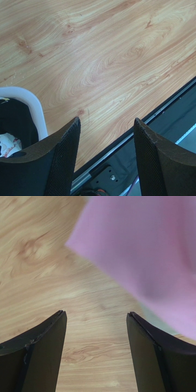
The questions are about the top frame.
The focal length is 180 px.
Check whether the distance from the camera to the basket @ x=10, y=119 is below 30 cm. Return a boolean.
true
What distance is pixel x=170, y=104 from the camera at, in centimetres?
49.6 cm
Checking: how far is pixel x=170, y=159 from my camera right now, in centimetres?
6.5 cm
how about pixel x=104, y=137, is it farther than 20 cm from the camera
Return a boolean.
true
